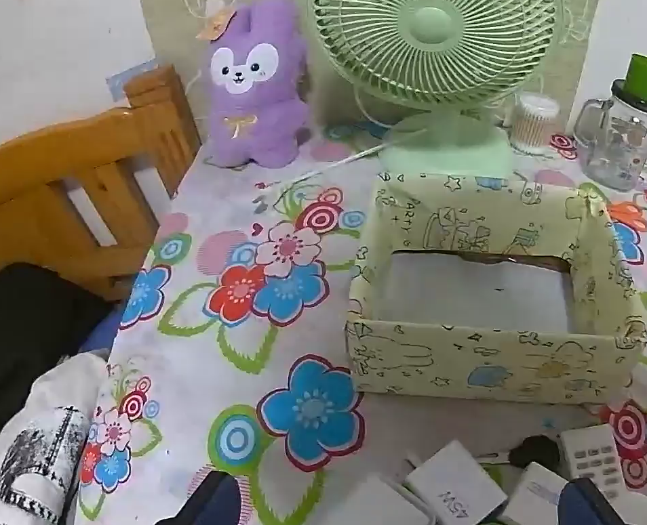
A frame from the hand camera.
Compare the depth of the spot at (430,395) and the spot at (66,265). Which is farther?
spot at (66,265)
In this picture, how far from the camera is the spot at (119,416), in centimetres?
32.8
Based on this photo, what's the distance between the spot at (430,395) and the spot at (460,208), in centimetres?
15.7
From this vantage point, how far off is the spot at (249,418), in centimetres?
31.0
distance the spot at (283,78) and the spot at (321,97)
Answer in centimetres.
11.1
